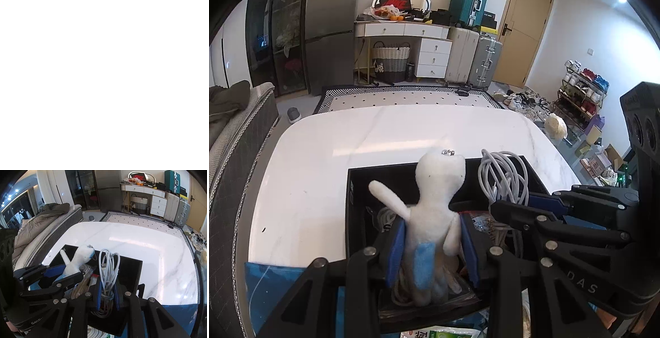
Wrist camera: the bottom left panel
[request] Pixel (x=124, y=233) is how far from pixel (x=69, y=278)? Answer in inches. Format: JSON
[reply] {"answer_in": 9.1}
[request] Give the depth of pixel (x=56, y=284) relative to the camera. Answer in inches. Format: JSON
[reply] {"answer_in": 3.3}
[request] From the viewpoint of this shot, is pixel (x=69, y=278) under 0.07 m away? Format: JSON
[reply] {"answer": false}
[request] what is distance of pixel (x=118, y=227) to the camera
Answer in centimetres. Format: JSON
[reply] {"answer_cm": 29.1}
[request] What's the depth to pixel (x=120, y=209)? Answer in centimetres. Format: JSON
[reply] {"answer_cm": 152.5}
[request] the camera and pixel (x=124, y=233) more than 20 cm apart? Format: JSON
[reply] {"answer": true}
